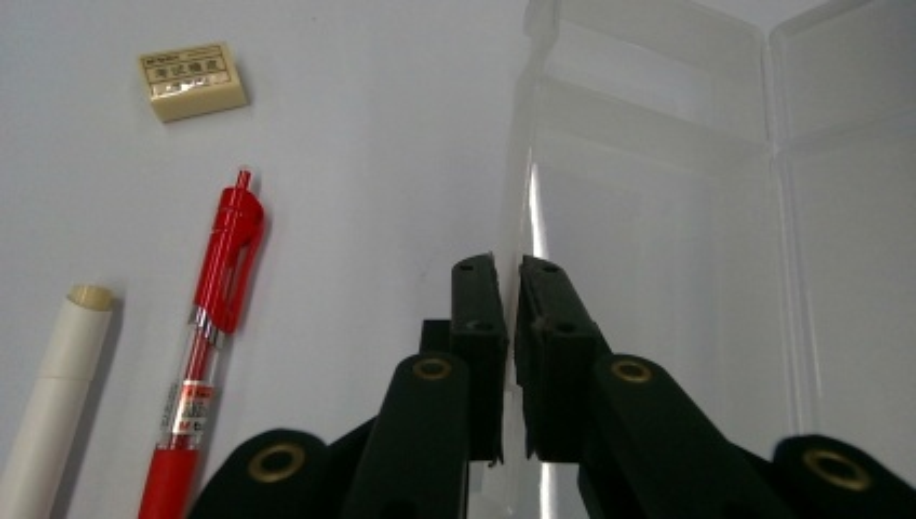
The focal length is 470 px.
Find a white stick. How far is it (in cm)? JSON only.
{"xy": [39, 453], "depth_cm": 12.6}
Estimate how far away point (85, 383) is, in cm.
13.8
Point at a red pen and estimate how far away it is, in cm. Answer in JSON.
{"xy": [236, 232], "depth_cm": 15.8}
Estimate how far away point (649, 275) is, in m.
0.13
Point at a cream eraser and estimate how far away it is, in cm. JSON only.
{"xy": [193, 81], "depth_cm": 17.1}
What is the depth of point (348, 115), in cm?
19.4
